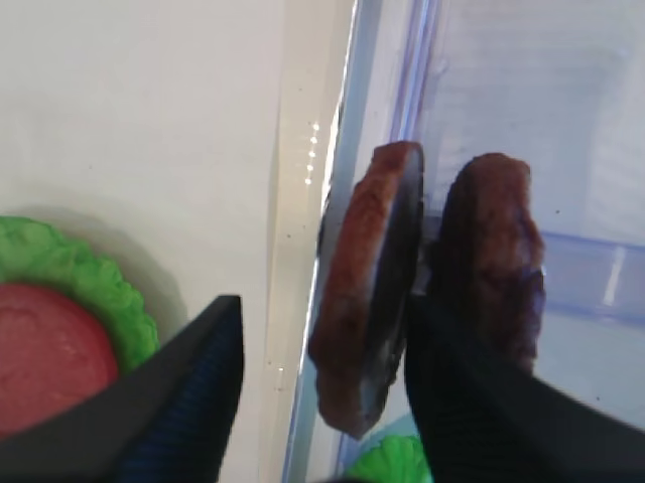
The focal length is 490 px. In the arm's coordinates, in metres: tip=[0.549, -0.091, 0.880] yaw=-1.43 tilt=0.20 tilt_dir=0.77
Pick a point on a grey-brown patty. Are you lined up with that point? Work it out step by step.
Grey-brown patty: pixel (367, 293)
Going straight down, the gripper lands at: (323, 326)
Offset right in the picture ≈ 0.010 m
Offset up in the picture ≈ 0.010 m
Picture right, in the arm's axes = (cos(yaw), sin(yaw)) = (cos(-1.43), sin(-1.43)) = (0.140, -0.990)
Picture up, in the arm's axes = (-sin(yaw), cos(yaw)) = (0.990, 0.140)
Move = offset right · picture right + offset up · picture up = 0.010 · (0.140, -0.990) + 0.010 · (0.990, 0.140) = (0.011, -0.009) m
New position = tip + move = (0.549, -0.091) + (0.011, -0.009) = (0.560, -0.100) m
Distance to move = √(0.011² + (-0.009)²) = 0.014 m
Lined up (within 0.02 m)? 0.014 < 0.02, so yes
